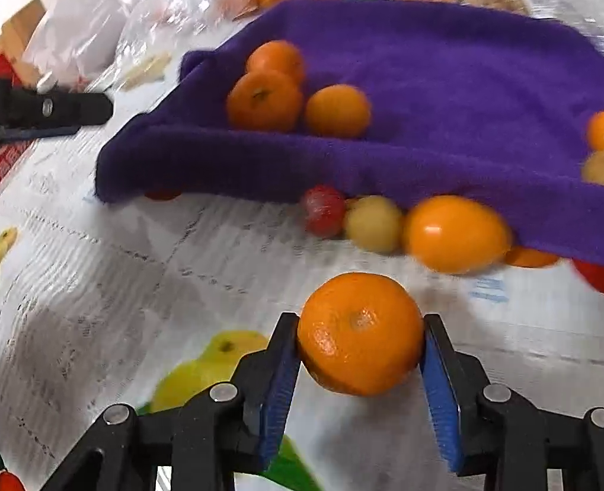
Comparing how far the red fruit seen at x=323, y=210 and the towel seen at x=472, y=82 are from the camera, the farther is the towel.
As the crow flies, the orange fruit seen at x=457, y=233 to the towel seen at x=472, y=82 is 14.9 cm.
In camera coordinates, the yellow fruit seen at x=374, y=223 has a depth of 14.6 cm.
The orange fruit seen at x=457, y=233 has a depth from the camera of 12.8 cm.
